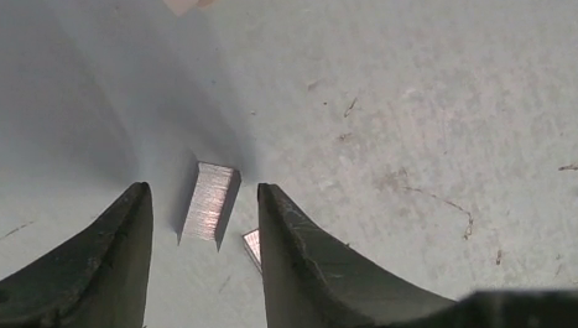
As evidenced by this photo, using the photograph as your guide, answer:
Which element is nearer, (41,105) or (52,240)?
(41,105)

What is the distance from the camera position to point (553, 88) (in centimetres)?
16.5

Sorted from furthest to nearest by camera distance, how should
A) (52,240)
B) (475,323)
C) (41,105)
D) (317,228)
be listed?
(52,240) > (41,105) > (317,228) > (475,323)

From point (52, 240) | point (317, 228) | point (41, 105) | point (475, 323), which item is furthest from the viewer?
point (52, 240)

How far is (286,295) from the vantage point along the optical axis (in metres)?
0.10

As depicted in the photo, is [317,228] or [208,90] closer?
[317,228]

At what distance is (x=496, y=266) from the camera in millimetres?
196

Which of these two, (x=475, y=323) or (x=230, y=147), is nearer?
(x=475, y=323)

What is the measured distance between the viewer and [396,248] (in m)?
0.18

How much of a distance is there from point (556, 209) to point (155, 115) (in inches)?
5.26

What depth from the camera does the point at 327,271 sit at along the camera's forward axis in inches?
3.41

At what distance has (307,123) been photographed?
153 millimetres

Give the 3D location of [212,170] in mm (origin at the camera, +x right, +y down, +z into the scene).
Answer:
(-23, 2, 154)

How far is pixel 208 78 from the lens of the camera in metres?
0.14

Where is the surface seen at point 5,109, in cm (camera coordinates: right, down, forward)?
(-7.5, -1.4, 13.2)

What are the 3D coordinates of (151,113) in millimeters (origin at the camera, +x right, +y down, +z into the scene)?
(-38, -14, 141)

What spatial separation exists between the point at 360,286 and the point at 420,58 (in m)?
0.09

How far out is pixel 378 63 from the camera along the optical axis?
14.9 cm

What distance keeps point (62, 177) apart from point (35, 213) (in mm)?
15

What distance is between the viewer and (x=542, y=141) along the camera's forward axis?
0.569 ft

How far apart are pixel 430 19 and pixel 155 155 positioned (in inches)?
3.28

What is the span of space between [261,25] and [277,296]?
68mm

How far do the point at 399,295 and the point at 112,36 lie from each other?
0.09 meters
